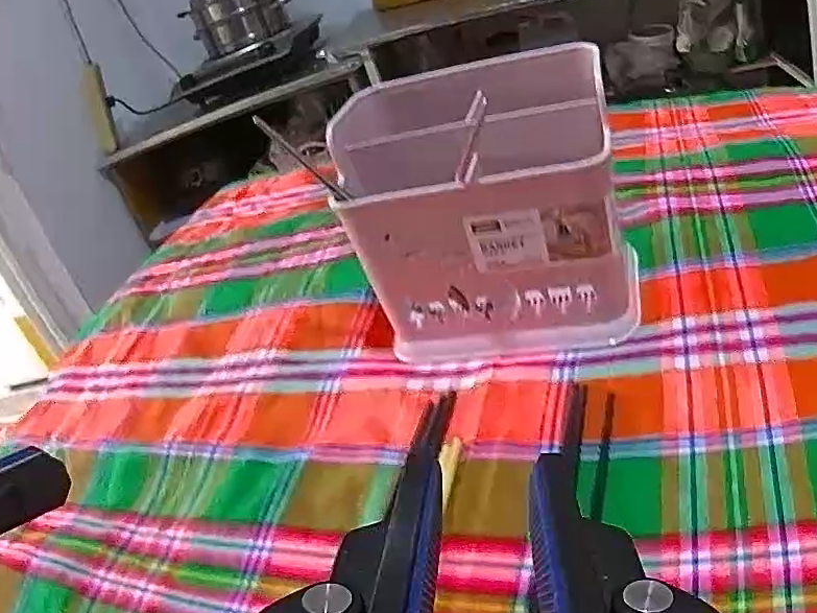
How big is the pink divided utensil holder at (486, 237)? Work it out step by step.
Real size ≈ 17.2 cm
Edge pixels: (453, 68), (505, 354)
Size in pixels = sqrt((505 - 453)^2 + (354 - 68)^2) = 291 px
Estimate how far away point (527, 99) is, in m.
0.362
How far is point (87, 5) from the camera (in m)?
1.322
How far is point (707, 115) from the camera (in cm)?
57.1
